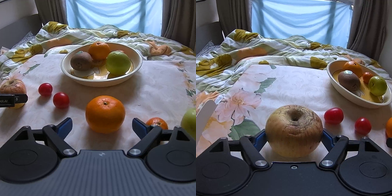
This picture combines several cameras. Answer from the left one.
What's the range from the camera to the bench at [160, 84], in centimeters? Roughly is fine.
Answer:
The depth is 22 cm.
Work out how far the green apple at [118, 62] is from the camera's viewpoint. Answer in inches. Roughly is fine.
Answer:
Somewhere near 9 in.
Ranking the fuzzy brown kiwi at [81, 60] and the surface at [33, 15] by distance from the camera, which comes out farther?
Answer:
I'd go with the surface at [33, 15].
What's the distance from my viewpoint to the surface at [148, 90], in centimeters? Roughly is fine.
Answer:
Looks like 21 cm.
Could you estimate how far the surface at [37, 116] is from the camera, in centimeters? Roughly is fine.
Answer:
Depth: 19 cm.
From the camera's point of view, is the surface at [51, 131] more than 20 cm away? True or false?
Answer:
false
